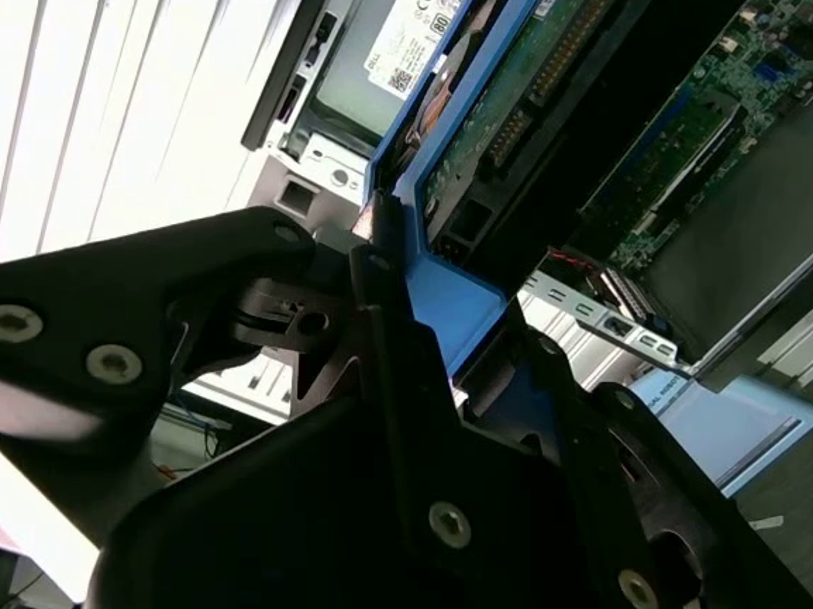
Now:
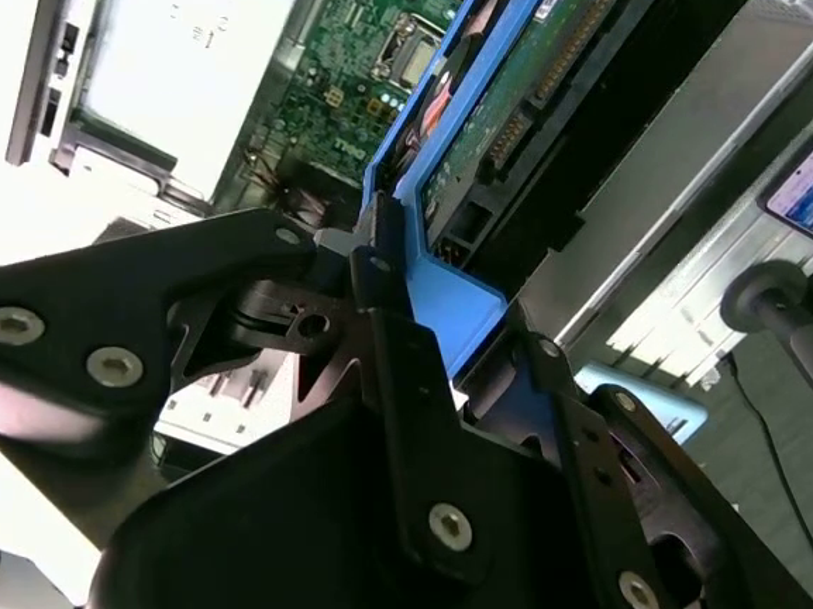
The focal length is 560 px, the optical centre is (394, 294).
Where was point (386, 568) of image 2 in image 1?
on the gripper
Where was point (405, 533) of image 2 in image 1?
on the gripper
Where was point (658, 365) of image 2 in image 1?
[772, 365]
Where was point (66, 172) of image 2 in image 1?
[294, 157]
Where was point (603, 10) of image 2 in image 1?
moved
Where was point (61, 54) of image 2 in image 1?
[314, 41]
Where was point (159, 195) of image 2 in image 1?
hidden
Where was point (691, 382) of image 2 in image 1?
[803, 382]
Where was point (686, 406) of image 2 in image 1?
[800, 406]
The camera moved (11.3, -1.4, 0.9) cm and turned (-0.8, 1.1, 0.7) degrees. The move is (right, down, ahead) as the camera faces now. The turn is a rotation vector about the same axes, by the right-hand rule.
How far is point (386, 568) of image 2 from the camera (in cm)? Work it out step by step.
Same point in image 1: it moves with the camera, so can't triangulate
Depth by eye ~ 6.4 cm
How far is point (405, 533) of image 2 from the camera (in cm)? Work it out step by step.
Same point in image 1: it moves with the camera, so can't triangulate
Depth by eye ~ 6.2 cm
